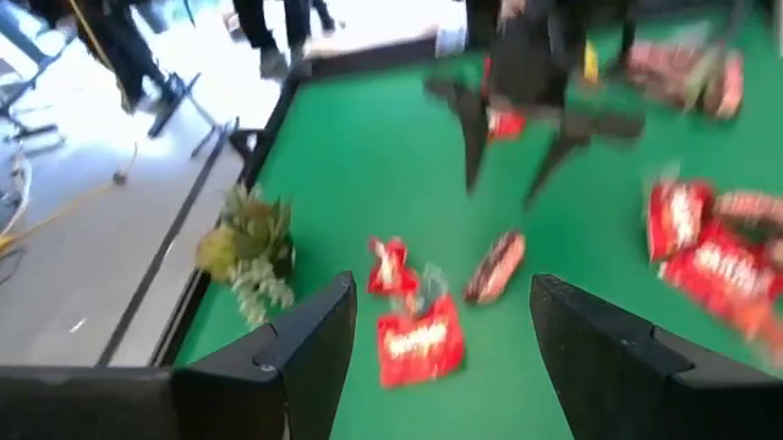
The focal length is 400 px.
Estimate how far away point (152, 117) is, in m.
2.833
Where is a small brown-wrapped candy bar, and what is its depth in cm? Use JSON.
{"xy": [502, 262], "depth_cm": 39.8}
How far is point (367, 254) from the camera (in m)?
0.481
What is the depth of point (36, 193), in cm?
266.9
